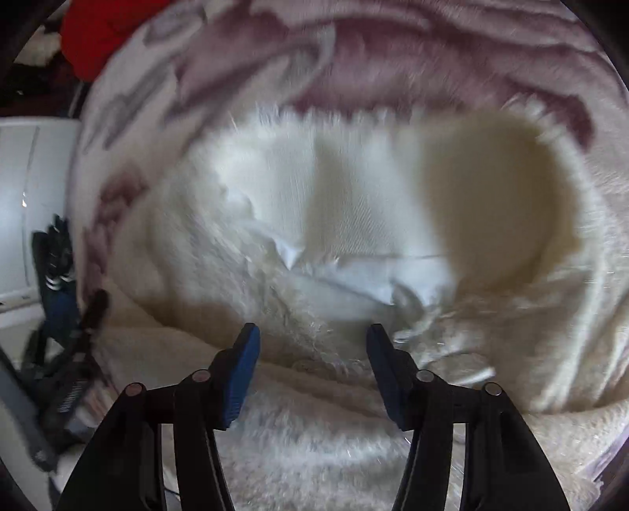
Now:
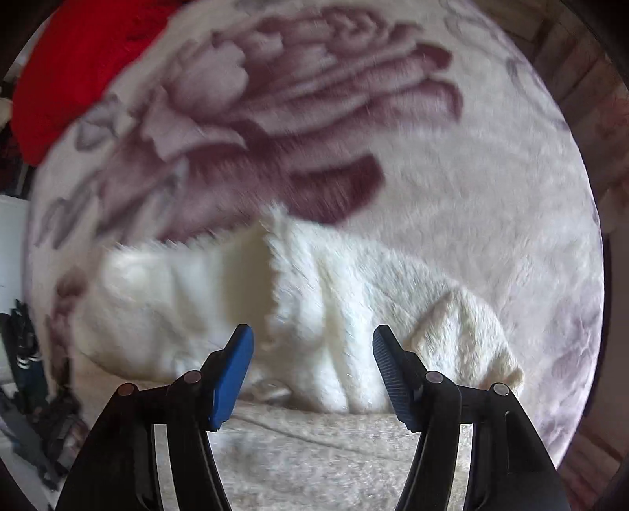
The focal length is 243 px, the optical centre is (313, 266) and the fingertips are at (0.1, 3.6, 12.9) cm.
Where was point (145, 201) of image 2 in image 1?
[260, 69]
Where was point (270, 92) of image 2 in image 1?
out of view
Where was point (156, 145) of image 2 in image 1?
[278, 13]
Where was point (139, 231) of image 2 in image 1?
[246, 101]
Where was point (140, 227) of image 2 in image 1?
[249, 97]
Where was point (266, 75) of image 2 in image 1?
out of view
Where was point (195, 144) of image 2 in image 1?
[347, 14]
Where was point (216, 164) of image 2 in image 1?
[391, 36]
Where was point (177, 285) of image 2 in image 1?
[332, 174]
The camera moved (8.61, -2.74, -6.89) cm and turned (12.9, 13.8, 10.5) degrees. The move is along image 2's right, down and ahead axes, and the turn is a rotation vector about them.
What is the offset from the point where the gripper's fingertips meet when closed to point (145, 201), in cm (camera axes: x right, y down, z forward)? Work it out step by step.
In image 1: (260, 69)
Lens distortion: too large to triangulate
Depth by eye: about 20.0 cm
Right of the camera: about -17.3 cm
Down from the camera: about -6.8 cm
Offset = (right, down, depth) - fingertips = (-17.3, -6.8, 20.0) - (0.1, 3.6, 12.9) = (-17.4, -10.4, 7.1) cm
Between the fingers? no
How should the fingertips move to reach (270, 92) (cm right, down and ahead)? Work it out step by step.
In image 1: out of view, so can't triangulate
Depth by eye: about 20.4 cm
Right of the camera: about -4.5 cm
Down from the camera: about -18.4 cm
Offset = (right, down, depth) - fingertips = (-4.5, -18.4, 20.4) - (0.1, 3.6, 12.9) = (-4.6, -22.0, 7.5) cm
Between the fingers? no
